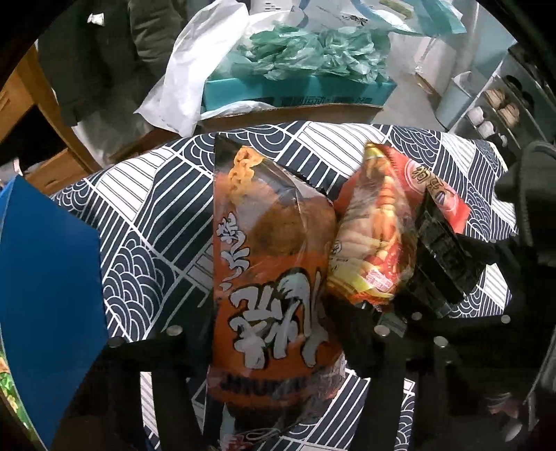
The big orange snack bag at (275, 278) is how far from the camera? (in centimeters) Leave out the unit.

8.8

camera distance: the teal box at (299, 92) less than the spot at pixel (431, 278)?

nope

For my depth test, please say which of the spot at pixel (196, 260) and the spot at pixel (445, 295) is the farther object.

spot at pixel (196, 260)

The spot at pixel (300, 103) or the spot at pixel (345, 321), which one's closer?

spot at pixel (345, 321)

